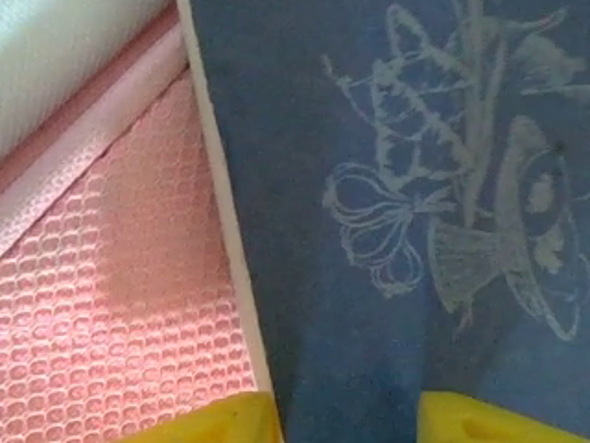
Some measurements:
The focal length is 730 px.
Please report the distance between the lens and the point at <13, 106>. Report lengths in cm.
9
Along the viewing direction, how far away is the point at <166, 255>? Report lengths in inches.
4
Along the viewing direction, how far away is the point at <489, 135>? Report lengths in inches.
4
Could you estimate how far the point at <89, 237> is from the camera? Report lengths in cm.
10
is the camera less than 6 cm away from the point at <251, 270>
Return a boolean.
false
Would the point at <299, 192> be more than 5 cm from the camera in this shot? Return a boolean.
true
